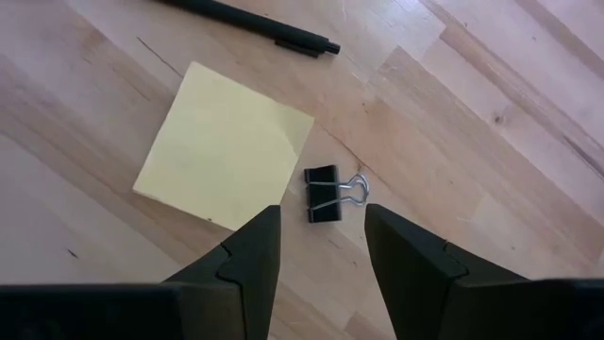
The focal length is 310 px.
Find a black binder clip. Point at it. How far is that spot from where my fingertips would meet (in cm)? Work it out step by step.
Where the fingertips would meet: at (330, 221), depth ≈ 10.9 cm
Black binder clip: at (322, 178), depth ≈ 18.3 cm
Ahead = object depth - fingertip depth = 18.3 - 10.9 = 7.4 cm
Right of the fingertips ≈ 0.2 cm
Down from the fingertips ≈ -1.3 cm
Distance = √(ahead² + right² + down²) = √(7.4² + 0.2² + (-1.3)²) = 7.5 cm
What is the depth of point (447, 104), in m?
0.22
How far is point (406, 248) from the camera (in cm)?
7.7
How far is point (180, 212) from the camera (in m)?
0.17
